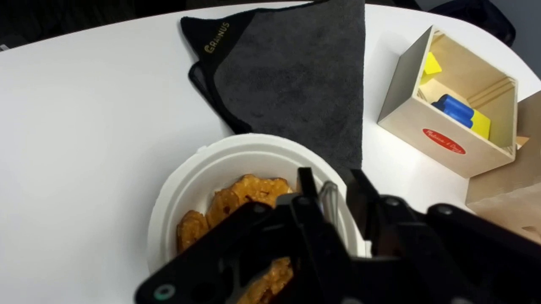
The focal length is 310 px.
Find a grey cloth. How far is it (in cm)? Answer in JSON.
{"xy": [286, 79], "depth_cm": 33.9}
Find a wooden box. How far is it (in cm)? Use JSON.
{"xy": [470, 79], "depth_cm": 41.0}
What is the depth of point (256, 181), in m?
0.257
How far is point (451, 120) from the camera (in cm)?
31.8
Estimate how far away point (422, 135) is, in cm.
35.0
